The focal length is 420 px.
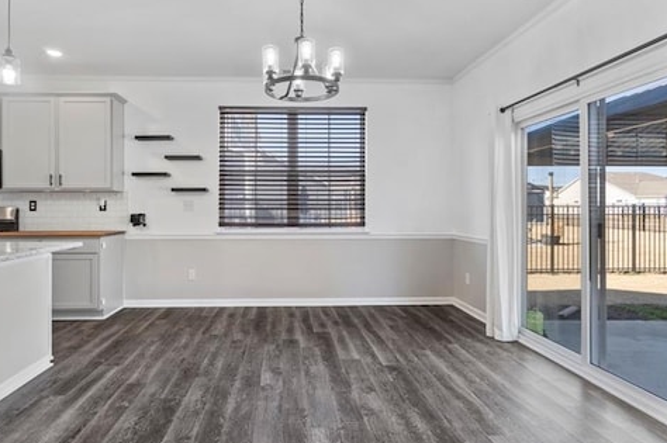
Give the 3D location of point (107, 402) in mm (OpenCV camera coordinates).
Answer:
(-1392, 1112, 2515)

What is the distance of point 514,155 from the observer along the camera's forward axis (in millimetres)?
3948

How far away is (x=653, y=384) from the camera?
2.76 metres

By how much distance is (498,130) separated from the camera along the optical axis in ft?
13.0

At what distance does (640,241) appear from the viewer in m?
2.85

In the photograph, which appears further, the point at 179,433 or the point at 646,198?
the point at 646,198

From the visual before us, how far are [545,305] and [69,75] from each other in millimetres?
5513

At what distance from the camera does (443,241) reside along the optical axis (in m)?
5.33

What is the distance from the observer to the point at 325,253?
5.13 meters

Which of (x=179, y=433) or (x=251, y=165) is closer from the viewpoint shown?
(x=179, y=433)

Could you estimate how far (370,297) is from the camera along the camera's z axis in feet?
17.2

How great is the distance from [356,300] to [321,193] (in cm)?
137

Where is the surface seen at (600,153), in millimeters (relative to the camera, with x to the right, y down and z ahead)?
(1842, -479, 3094)

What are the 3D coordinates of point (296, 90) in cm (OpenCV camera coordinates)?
(-26, -89, 280)

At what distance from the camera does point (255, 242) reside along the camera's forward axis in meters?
5.01

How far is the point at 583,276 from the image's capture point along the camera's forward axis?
3209 millimetres

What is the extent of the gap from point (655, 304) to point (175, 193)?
4.47m

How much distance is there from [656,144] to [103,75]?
518 cm

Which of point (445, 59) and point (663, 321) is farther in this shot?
point (445, 59)

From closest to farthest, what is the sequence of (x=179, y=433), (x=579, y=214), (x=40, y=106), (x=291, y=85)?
(x=179, y=433), (x=291, y=85), (x=579, y=214), (x=40, y=106)

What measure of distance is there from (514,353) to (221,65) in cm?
395

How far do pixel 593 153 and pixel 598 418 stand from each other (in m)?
1.72

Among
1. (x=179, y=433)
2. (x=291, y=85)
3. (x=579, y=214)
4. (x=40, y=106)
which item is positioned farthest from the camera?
(x=40, y=106)
